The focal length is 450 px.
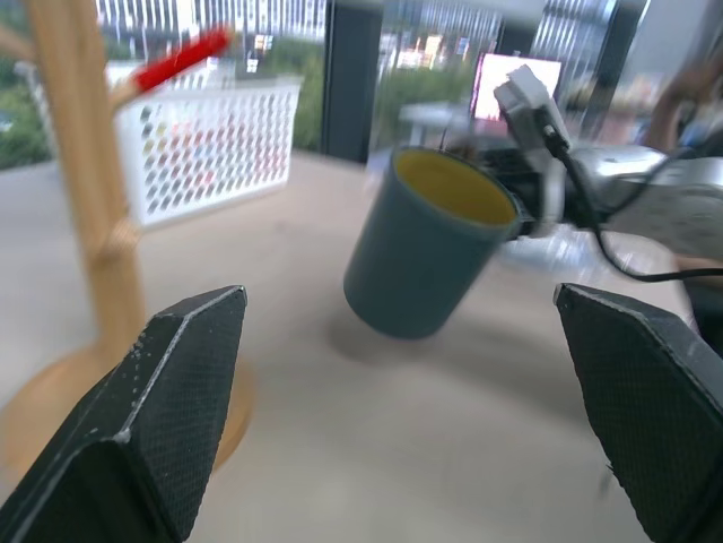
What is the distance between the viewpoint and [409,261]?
10.12 inches

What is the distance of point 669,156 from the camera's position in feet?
0.96

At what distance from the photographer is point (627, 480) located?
74 mm

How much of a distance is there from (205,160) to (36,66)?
325mm

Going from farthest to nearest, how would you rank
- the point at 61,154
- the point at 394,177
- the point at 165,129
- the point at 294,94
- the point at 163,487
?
the point at 294,94 → the point at 165,129 → the point at 394,177 → the point at 61,154 → the point at 163,487

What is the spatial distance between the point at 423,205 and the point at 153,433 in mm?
198

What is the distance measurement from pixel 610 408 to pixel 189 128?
0.47 m

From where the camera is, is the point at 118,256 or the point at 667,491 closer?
the point at 667,491

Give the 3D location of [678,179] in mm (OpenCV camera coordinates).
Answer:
(197, -59, 275)

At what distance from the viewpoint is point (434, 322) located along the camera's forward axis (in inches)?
11.24

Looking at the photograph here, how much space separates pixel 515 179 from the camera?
0.990 feet

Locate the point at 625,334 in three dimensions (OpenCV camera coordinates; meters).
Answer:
(0.045, 0.010, 0.075)

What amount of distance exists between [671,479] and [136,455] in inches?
2.94

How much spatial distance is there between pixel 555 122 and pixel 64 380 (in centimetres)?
33.3

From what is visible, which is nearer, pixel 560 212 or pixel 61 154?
pixel 61 154

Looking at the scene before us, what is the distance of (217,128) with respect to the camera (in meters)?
0.48

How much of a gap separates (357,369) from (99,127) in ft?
0.65

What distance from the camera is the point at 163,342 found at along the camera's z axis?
0.07 metres

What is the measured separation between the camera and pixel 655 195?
0.28 m

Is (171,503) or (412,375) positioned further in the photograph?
(412,375)

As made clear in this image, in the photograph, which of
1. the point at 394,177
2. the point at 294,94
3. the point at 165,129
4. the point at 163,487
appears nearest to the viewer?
the point at 163,487

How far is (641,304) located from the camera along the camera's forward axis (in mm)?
79

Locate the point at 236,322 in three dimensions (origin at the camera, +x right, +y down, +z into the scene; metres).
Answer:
(-0.027, 0.011, 0.095)
